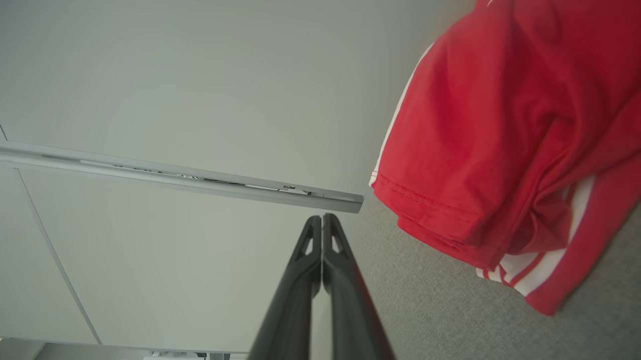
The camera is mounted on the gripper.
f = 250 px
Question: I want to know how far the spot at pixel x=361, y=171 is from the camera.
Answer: 29.8 in

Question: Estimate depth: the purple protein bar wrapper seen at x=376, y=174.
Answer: No purple protein bar wrapper in view

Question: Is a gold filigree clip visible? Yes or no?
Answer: No

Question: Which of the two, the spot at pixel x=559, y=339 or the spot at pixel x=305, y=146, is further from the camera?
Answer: The spot at pixel x=305, y=146

